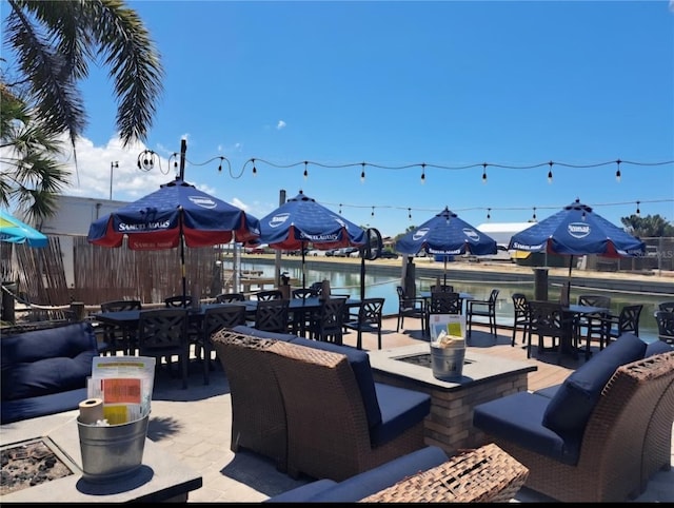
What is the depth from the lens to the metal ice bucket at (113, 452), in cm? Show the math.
Edges: (78, 436), (146, 436)
True size across the line of sight ≈ 25.4 cm
Apparent size = 146 - 78 = 68 px
Focal length ≈ 460 px
Depth = focal length · true size / apparent size = 460 · 25.4 / 68 = 171.8 cm
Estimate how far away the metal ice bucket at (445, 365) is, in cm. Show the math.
Edges: (449, 347), (449, 381)
True size across the line of sight ≈ 23.6 cm
Apparent size = 381 - 347 = 34 px
Depth = focal length · true size / apparent size = 460 · 23.6 / 34 = 319.3 cm
